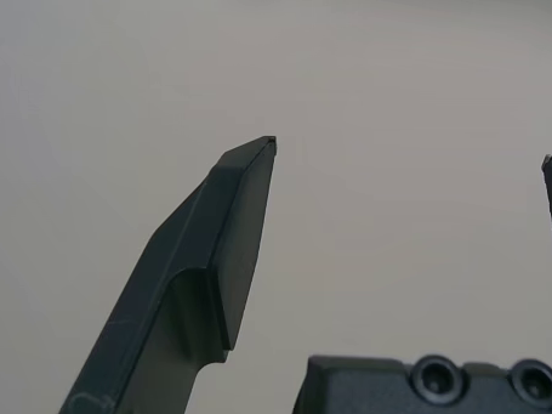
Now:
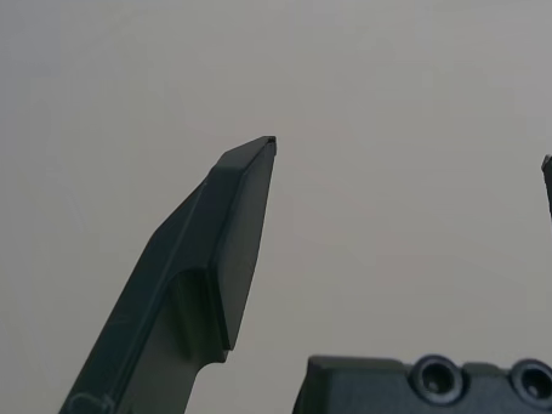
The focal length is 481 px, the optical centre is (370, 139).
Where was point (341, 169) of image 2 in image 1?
hidden
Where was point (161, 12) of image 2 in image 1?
[36, 28]
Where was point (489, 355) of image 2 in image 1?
[388, 307]
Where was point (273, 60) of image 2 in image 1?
[160, 62]
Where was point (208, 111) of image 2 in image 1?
[103, 126]
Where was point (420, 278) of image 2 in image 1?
[323, 251]
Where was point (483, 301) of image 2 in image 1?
[378, 261]
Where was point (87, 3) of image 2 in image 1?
out of view
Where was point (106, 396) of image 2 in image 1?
on the gripper
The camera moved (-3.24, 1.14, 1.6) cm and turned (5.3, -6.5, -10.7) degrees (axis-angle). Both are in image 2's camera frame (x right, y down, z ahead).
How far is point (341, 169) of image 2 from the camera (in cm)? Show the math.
Same point in image 1: hidden, so can't triangulate
Estimated depth ≈ 28.1 cm
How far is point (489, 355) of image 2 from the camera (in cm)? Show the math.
Same point in image 1: (388, 307)
Lens distortion: small
With the camera's turn undone = (388, 307) rotated by (-5.3, 6.5, 10.7) degrees = (407, 366)
Parallax in x = 407 - 489 = -82 px
Pixels from centre = 407 - 370 = 37 px
Depth = (focal length * move right - pixels from centre * move ahead) / parallax = (481 * (-3.24) - 37 * 1.6) / (-82) = (-1558.44 - 59.2) / (-82) = -1617.64 / (-82) = 19.7 cm
